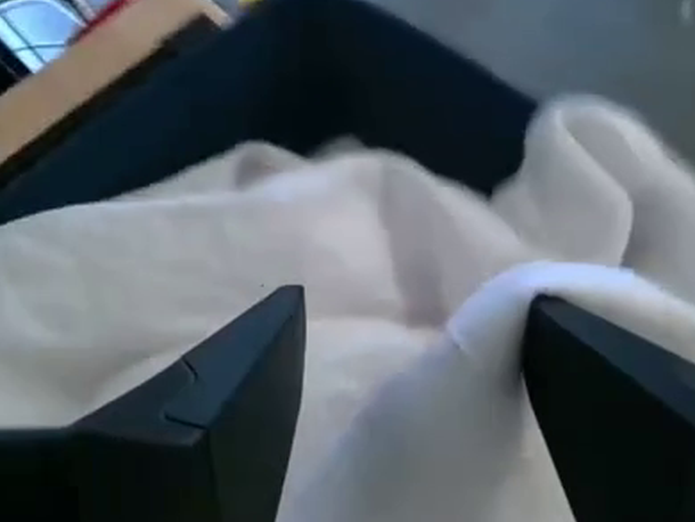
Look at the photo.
Quick one: lateral offset from the jaws to the small white garment at (109, 280)?
[A] right 11.3 cm
[B] left 11.3 cm
-> B
How far into the scene is the small white garment at (109, 280), counting from the camera?
[A] 41.4 cm
[B] 23.7 cm
-> B
